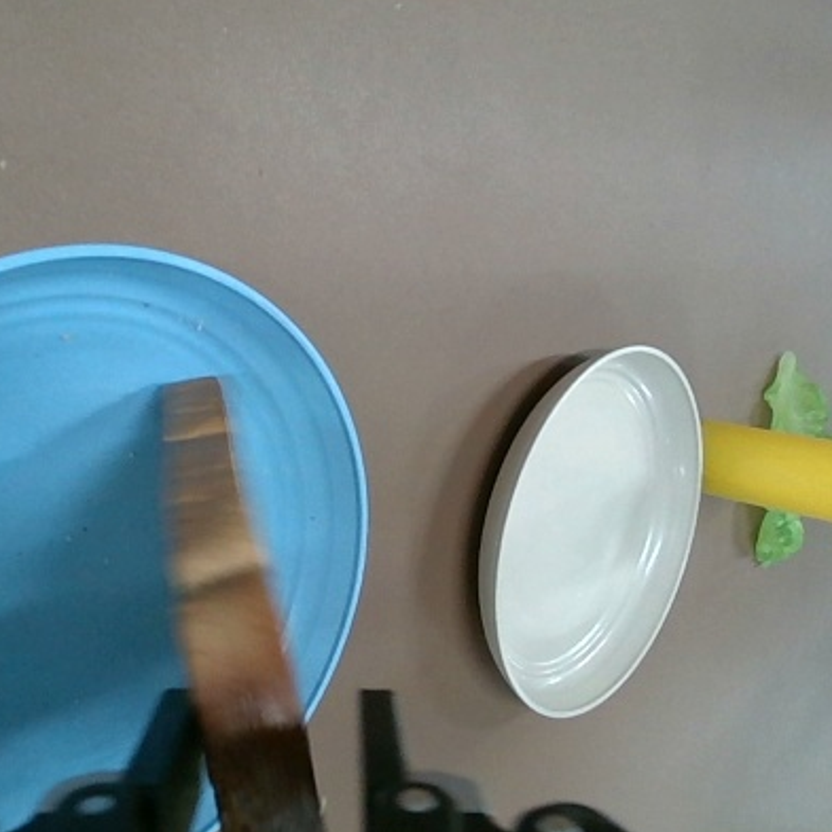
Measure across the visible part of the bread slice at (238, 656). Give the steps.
Real size ≈ 1.9 cm
Endpoints: (186, 668), (285, 647)
Apparent size = √((285 − 186)² + (668 − 647)²) = 101 px
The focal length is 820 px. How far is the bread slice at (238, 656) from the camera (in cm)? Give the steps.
Depth = focal length × real size / apparent size = 820 × 1.9 / 101 = 15.4 cm
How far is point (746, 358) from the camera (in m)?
0.57
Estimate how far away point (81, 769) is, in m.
0.26
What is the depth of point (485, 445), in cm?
38.9
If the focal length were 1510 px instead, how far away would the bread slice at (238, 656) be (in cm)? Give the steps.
Depth = focal length × real size / apparent size = 1510 × 1.9 / 101 = 28.4 cm
